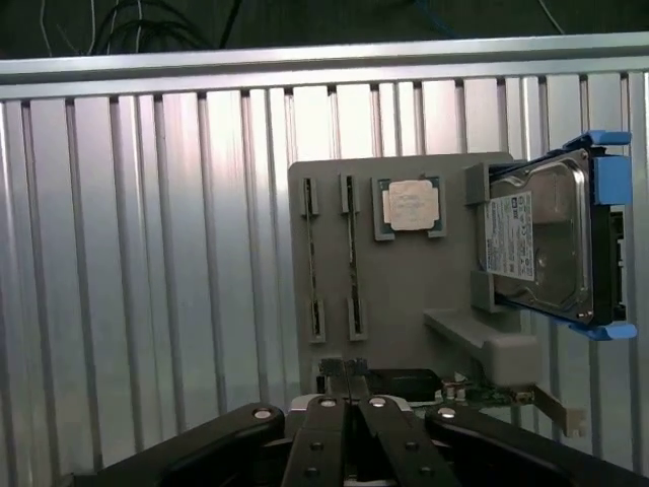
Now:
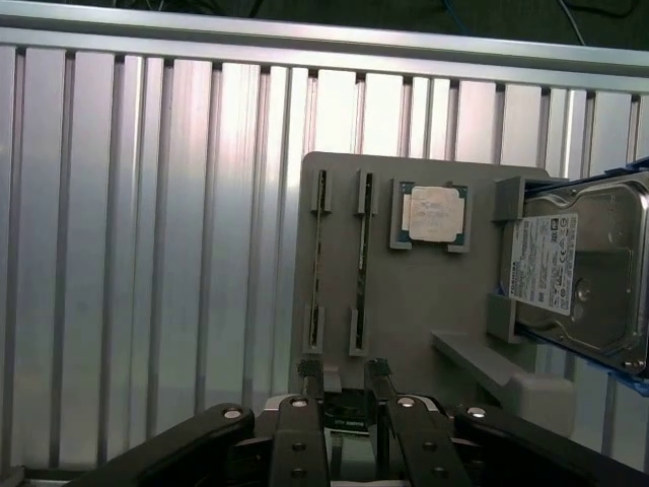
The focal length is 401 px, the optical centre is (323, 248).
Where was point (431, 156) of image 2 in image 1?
[404, 152]
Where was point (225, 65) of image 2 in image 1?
[209, 93]
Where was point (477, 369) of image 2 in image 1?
[460, 337]
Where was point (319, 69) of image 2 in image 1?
[294, 87]
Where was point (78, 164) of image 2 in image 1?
[88, 199]
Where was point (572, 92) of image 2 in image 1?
[525, 79]
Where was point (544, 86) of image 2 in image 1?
[498, 77]
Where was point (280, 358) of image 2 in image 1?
[289, 351]
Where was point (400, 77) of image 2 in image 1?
[367, 85]
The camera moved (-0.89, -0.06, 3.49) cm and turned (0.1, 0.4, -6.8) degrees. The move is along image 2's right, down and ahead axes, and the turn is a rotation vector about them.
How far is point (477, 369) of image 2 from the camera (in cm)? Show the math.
Match in image 1: (460, 337)
Lens distortion: small
Corrected for the turn = (460, 337) rotated by (-0.1, -0.4, 6.8) degrees = (445, 353)
Parallax in x = 445 − 477 = -32 px
Pixels from centre = 445 − 323 = 122 px
Depth = (focal length × move right − pixels from centre × move ahead) ÷ parallax = (401 × (-0.89) − 122 × 3.49) ÷ (-32) = (-356.89 − 425.78) ÷ (-32) = -782.67 ÷ (-32) = 24.5 cm
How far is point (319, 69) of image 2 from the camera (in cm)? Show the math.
Match in image 1: (294, 87)
Lens distortion: small
Corrected for the turn = (294, 87) rotated by (-0.1, -0.4, 6.8) degrees = (310, 85)
Parallax in y = 85 − 69 = 16 px
Pixels from centre = 85 − 248 = -163 px
Depth = (focal length × move down − pixels from centre × move ahead) ÷ parallax = (401 × (-0.06) − (-163) × 3.49) ÷ 16 = (-24.06 − (-568.87)) ÷ 16 = 544.81 ÷ 16 = 34.1 cm
